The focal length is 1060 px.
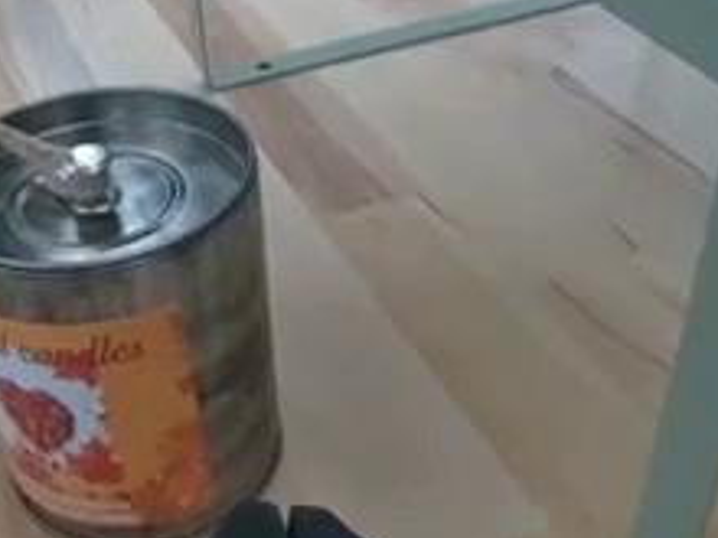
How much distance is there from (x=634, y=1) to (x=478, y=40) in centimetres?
32.2

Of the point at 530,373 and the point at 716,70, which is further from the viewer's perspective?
the point at 530,373

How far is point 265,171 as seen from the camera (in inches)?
15.80

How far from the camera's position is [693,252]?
0.356m

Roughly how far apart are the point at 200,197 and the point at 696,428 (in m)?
0.110

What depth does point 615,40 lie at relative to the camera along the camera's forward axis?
476 millimetres

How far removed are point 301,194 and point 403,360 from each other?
0.096 m

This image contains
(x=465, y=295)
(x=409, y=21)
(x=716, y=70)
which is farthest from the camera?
(x=409, y=21)

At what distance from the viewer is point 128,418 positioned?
0.232m

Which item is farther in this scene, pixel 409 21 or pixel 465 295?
pixel 409 21

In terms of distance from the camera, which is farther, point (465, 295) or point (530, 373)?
point (465, 295)

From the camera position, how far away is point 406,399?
30.2 centimetres

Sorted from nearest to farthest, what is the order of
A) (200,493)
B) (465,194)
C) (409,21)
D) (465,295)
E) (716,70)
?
(716,70), (200,493), (465,295), (465,194), (409,21)

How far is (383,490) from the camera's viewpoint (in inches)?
10.80

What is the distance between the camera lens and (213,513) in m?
0.261

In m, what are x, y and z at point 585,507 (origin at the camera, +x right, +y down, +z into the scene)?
(0.055, 0.059, 0.271)

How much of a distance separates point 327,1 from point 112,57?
107 mm

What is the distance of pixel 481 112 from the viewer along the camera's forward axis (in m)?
0.430

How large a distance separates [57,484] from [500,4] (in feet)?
1.104

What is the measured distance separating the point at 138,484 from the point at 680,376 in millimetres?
126

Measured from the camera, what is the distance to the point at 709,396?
171mm

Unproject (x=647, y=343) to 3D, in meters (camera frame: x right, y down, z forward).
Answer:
(0.080, 0.022, 0.320)

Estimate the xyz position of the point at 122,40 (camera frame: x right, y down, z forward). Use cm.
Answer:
(-11.0, -10.5, 49.5)
